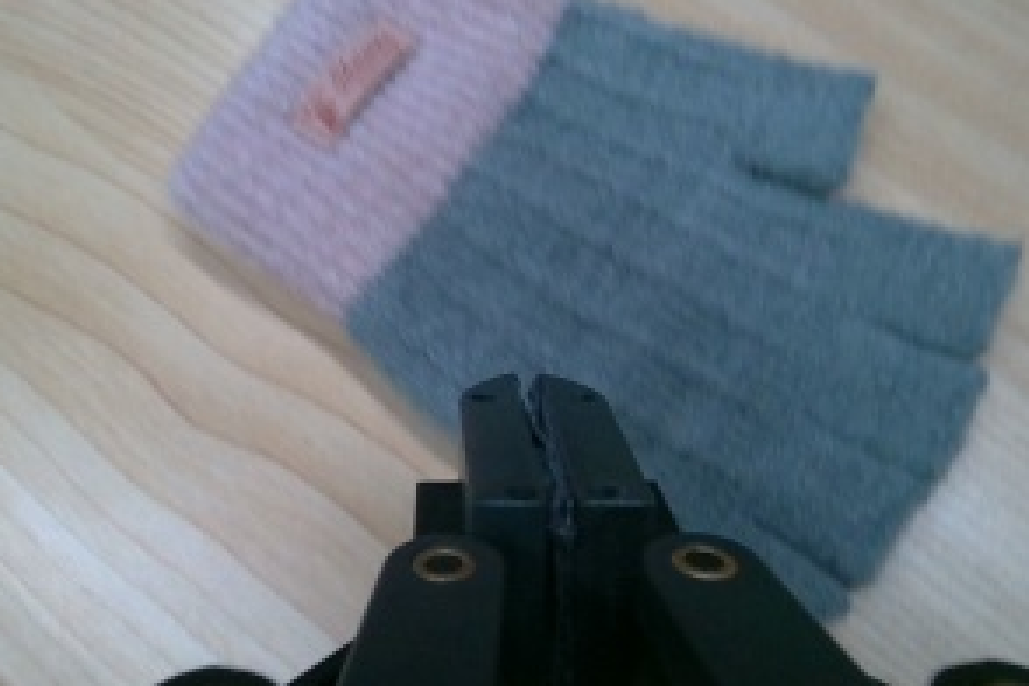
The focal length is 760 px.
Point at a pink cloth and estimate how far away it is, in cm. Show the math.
Location: (320, 208)
Edges: (277, 33), (461, 166)
Apparent span = sqrt((461 - 277)^2 + (166 - 33)^2) = 227 px
Actual span ≈ 4.6 cm
Distance = focal length * actual span / apparent span = 760 * 4.6 / 227 = 15.4 cm
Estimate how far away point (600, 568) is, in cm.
7.5
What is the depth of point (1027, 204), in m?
0.15
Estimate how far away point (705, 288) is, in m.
0.14
